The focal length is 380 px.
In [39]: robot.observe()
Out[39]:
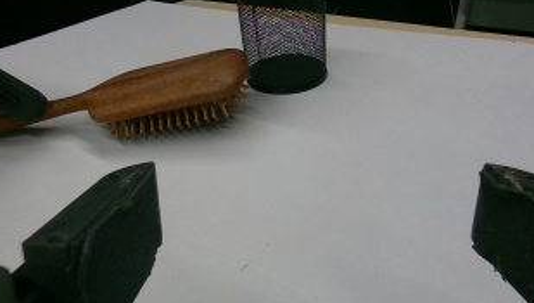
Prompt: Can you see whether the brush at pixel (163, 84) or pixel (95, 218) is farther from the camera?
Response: I think the brush at pixel (163, 84).

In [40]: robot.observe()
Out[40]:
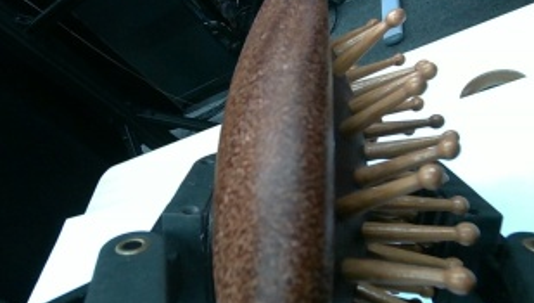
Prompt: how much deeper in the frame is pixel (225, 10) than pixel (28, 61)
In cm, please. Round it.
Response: By about 45 cm.

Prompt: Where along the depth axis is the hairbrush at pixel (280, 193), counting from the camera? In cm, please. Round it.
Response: Roughly 6 cm from the viewpoint.

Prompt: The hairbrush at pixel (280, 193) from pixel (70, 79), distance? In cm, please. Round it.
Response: Somewhere around 145 cm.

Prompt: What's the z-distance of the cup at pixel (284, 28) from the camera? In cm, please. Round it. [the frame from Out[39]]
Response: Somewhere near 32 cm.

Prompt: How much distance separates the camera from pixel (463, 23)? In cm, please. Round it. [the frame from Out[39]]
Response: 153 cm.

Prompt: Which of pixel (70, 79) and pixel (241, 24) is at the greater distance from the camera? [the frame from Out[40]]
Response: Pixel (241, 24) is the farther one.

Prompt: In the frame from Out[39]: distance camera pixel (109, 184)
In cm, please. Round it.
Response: Estimated at 8 cm.

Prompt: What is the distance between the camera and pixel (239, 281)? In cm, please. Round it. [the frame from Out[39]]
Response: Looks like 19 cm.

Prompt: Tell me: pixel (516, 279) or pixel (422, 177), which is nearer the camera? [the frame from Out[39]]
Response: Pixel (516, 279) is nearer the lens.

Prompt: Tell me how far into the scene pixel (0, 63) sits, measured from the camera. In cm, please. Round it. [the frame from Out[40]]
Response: Around 127 cm.

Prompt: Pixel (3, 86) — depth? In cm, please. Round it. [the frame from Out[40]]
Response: I'd estimate 127 cm.

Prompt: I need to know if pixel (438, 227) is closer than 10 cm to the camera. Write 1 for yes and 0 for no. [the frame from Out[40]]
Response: 1

